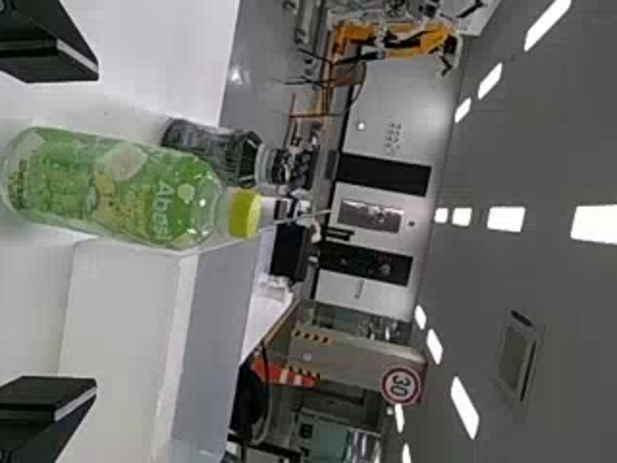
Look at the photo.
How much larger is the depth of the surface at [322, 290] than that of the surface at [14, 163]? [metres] 6.97m
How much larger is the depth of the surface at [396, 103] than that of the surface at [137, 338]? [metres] 6.69m
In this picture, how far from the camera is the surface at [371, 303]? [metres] 7.39m
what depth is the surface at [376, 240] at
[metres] 7.19m
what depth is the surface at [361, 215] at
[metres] 7.05m
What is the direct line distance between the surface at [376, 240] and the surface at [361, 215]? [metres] 0.53m
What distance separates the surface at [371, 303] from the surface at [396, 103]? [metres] 3.46m
